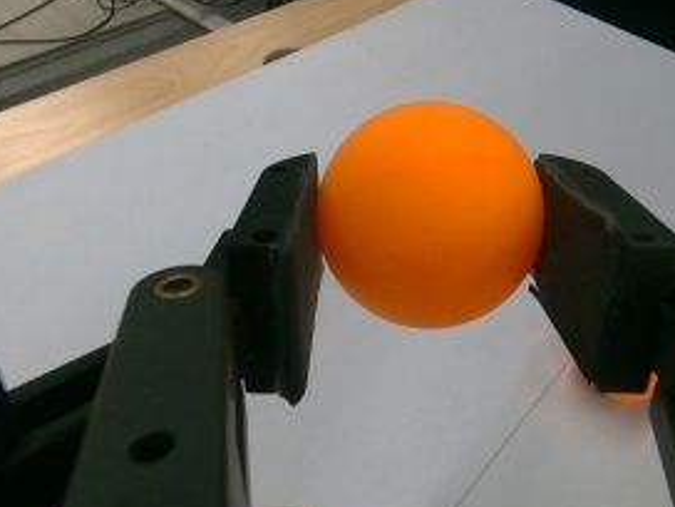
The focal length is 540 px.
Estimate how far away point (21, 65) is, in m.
1.562
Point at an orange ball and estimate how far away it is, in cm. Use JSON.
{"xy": [430, 190], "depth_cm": 9.5}
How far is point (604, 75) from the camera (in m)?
0.449
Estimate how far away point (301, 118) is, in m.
0.372
